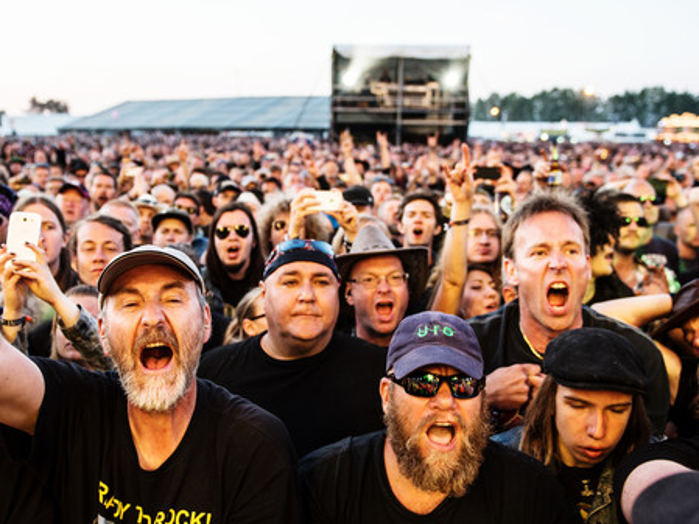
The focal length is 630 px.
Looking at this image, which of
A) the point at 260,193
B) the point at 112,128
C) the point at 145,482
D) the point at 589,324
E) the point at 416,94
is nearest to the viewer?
the point at 145,482

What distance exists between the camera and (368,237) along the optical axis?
4.27m

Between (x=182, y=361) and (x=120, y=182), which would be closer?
(x=182, y=361)

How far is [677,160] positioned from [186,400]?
753 inches

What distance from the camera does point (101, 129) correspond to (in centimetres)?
6645

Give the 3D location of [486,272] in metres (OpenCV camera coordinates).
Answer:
(1.00, 0.08, 4.68)

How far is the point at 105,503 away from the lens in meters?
1.91

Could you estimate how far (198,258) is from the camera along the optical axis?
19.5 ft

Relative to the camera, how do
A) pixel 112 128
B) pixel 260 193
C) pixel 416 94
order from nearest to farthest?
pixel 260 193, pixel 416 94, pixel 112 128

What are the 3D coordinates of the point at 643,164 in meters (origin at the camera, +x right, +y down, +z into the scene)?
(7.27, -2.43, 16.13)

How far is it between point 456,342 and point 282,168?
11.7 metres

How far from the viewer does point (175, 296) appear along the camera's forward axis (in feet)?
6.95

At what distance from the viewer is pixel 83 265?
14.4 ft

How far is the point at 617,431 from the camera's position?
7.97ft

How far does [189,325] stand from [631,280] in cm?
419

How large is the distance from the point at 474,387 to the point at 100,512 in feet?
4.33

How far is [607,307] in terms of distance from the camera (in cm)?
367

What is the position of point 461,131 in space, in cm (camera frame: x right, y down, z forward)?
(414, -487, 2386)

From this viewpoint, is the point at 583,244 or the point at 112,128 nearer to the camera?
the point at 583,244

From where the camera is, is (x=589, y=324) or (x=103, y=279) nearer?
(x=103, y=279)

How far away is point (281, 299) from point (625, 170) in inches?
387

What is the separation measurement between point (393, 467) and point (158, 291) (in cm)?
101

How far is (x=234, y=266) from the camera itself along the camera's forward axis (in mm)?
5297
